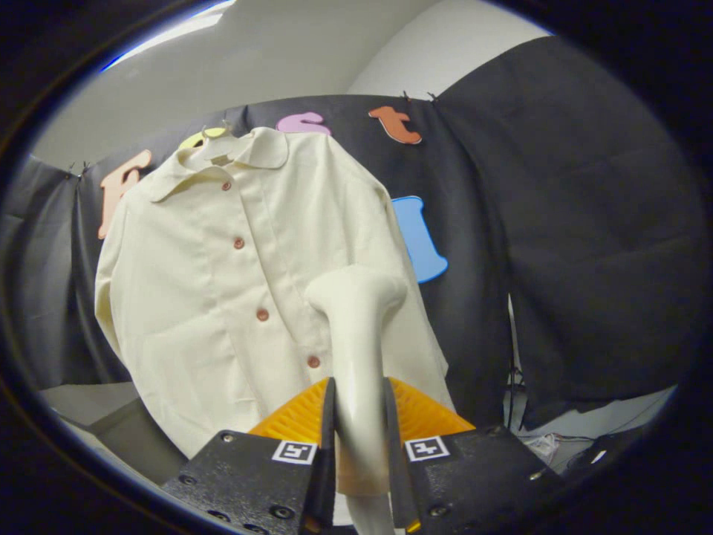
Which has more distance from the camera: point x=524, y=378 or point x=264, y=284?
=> point x=524, y=378
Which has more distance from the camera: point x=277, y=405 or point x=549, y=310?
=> point x=549, y=310
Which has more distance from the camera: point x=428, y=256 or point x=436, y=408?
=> point x=428, y=256
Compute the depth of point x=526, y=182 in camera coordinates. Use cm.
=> 68.7
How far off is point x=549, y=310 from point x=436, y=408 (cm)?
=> 91.3
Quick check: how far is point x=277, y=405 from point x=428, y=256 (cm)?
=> 58.3
